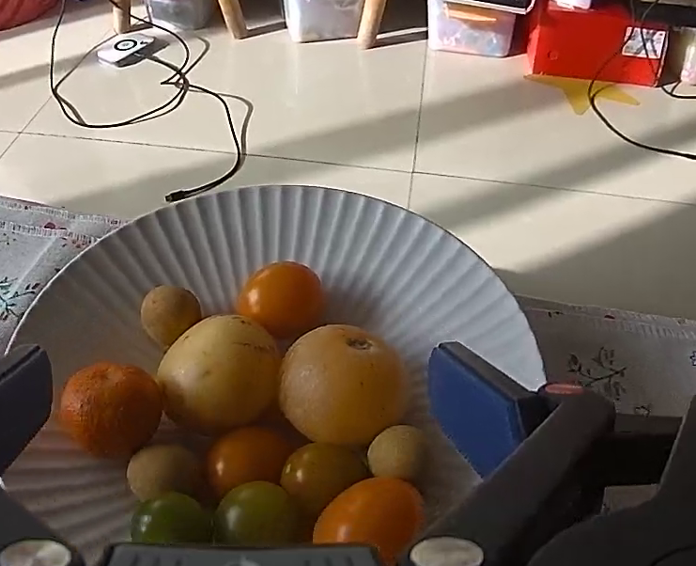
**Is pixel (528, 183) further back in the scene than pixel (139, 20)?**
no

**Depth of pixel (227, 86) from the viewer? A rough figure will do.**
104 centimetres

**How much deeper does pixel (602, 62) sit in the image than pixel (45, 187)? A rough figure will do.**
16 centimetres

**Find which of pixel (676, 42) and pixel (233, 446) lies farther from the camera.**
pixel (676, 42)

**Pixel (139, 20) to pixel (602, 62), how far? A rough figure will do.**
81 centimetres

